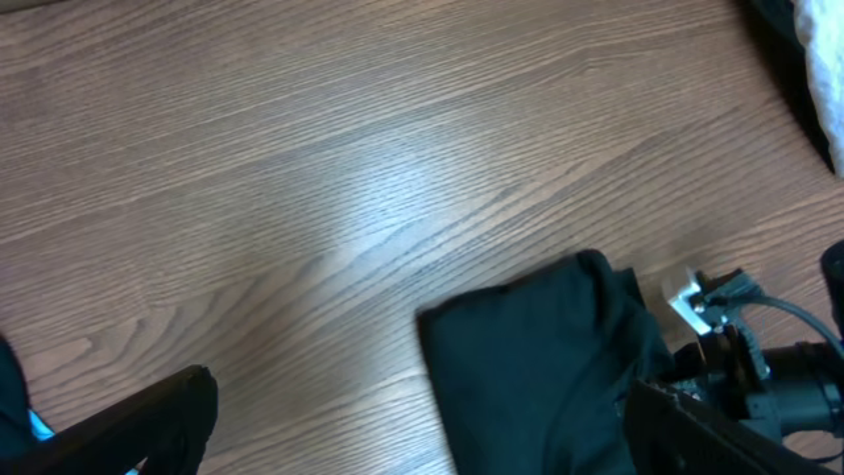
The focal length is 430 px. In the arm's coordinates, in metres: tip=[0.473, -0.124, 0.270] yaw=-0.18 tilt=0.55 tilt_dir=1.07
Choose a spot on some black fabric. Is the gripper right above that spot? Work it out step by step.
Black fabric: at (541, 345)
Going straight down, the gripper lands at: (359, 297)
Gap right in the picture: about 0.165 m
Gap up in the picture: about -0.042 m
Picture right, in the arm's axes = (cos(yaw), sin(yaw)) = (cos(-0.18), sin(-0.18)) = (0.984, -0.179)
Picture up, in the arm's axes = (-sin(yaw), cos(yaw)) = (0.179, 0.984)
Move = gap right * picture right + gap up * picture up = 0.165 * (0.984, -0.179) + (-0.042) * (0.179, 0.984) = (0.155, -0.071) m
Target = tip + move = (0.473, -0.124) + (0.155, -0.071) = (0.628, -0.195) m
Distance to move = sqrt(0.155^2 + (-0.071)^2) = 0.170 m
Lined up (within 0.02 m)? 0.170 >= 0.02, so no
